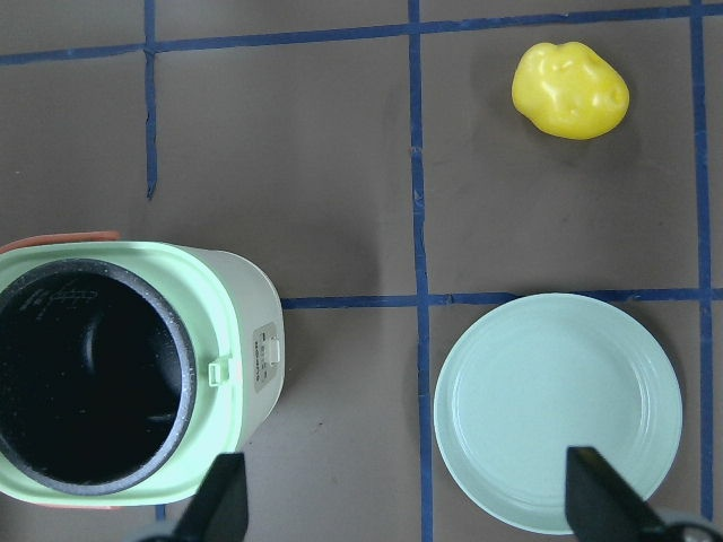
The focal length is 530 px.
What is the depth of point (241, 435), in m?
0.324
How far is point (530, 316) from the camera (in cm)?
44.7
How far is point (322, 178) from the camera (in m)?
0.476
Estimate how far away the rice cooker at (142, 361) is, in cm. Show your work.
Real size ≈ 16.1 cm
Edges: (142, 242), (142, 505)
Size in pixels = 505 − 242 = 263 px
Distance from the camera = focal length × real size ÷ size in pixels = 530 × 16.1 ÷ 263 = 32.4 cm
